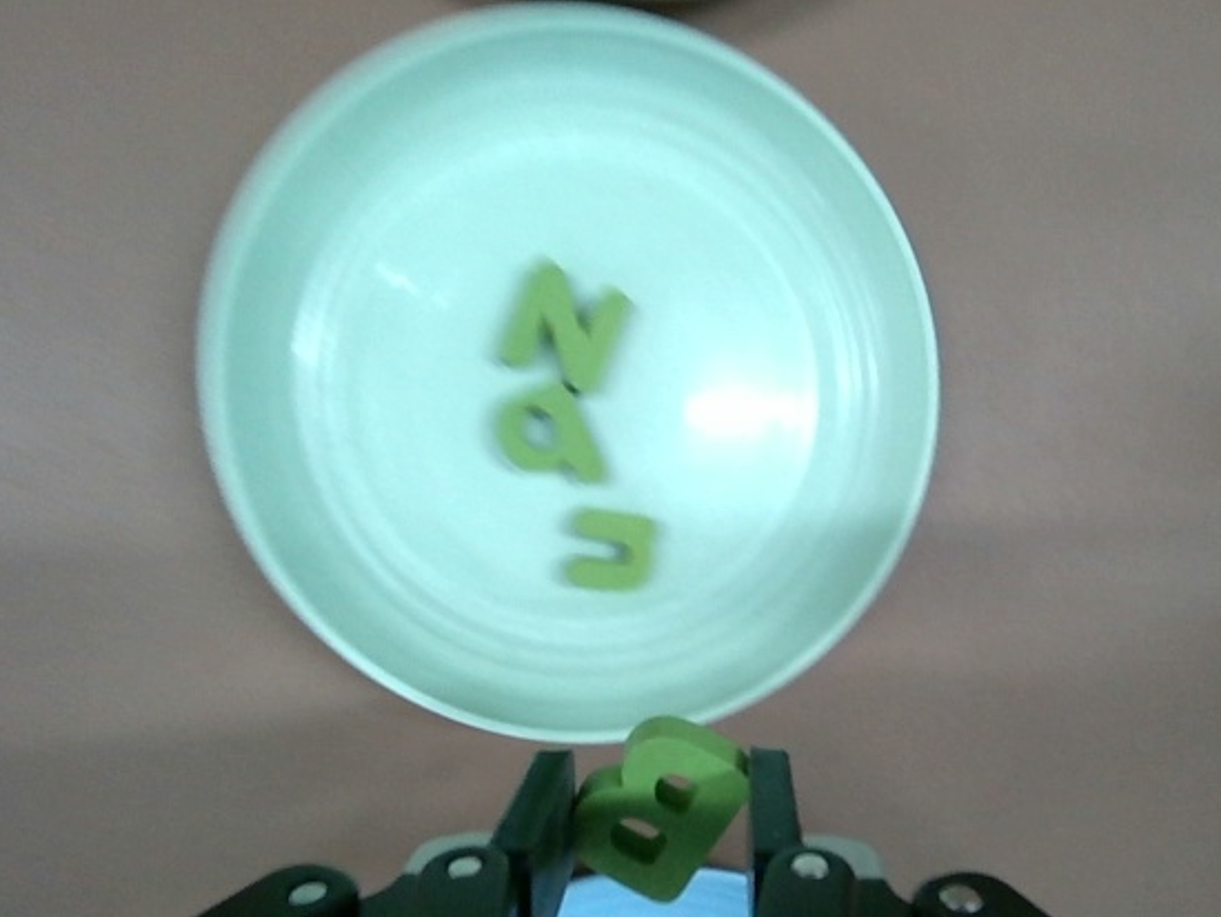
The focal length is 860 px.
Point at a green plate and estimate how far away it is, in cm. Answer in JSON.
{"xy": [758, 418], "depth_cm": 26.6}
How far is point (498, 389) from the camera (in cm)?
24.8
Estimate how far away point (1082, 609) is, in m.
0.30
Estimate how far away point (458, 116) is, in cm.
23.5
